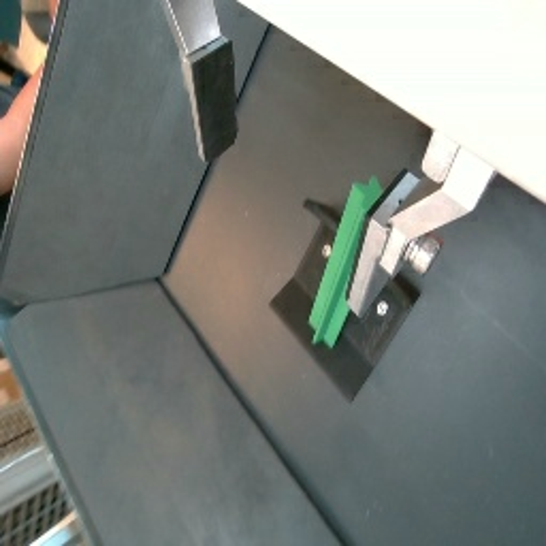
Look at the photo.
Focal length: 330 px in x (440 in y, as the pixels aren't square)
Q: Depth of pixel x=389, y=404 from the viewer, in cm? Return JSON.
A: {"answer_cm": 35.8}
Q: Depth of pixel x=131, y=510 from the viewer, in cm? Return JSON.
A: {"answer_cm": 39.0}
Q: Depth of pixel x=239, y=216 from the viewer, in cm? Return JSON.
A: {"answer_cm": 44.1}
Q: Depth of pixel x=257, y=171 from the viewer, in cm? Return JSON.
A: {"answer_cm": 42.5}
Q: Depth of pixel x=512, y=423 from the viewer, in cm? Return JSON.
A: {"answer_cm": 30.5}
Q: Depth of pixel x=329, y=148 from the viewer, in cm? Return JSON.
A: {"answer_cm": 37.8}
